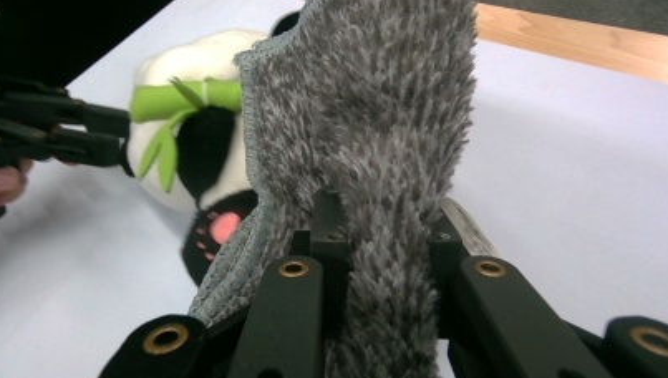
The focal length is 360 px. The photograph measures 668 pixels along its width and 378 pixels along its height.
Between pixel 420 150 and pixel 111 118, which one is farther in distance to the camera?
pixel 111 118

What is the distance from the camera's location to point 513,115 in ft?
0.860

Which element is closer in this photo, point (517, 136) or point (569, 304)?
point (569, 304)

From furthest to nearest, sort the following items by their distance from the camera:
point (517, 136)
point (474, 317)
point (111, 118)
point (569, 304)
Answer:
point (111, 118) > point (517, 136) > point (569, 304) > point (474, 317)

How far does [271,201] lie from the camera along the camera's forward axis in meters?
0.139

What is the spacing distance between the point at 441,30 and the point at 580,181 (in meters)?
0.193

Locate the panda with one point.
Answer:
(198, 148)

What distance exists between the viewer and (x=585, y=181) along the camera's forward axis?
0.730 ft

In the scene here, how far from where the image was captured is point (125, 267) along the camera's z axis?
0.953 feet

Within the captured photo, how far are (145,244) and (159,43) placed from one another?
0.298 m

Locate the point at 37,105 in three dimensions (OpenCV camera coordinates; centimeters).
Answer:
(-21.7, -6.1, 26.5)

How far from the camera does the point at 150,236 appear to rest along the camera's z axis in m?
0.300

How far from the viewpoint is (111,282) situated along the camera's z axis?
0.286 m

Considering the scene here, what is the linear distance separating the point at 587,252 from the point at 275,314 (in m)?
0.210

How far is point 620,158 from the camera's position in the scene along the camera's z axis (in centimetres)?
22.4

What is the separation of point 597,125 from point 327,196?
0.231 m

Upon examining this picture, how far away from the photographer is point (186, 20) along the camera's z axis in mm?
484

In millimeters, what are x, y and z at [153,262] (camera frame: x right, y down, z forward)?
(-142, 58, 285)
